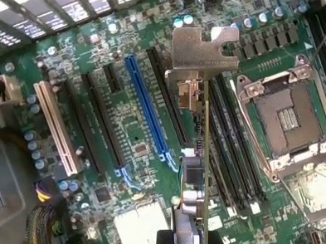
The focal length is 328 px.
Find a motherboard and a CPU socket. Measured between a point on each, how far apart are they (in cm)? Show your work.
Motherboard: at (99, 187), depth ≈ 30.0 cm
CPU socket: at (288, 114), depth ≈ 29.3 cm
Offset in the image plane ≈ 18.3 cm
Depth offset = 30.0 - 29.3 = 0.7 cm
Distance = √(offset in the image plane² + depth offset²) = √(18.3² + 0.7²) = 18.3 cm
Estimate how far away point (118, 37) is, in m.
0.292
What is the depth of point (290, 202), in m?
0.299
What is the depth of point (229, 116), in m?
0.290
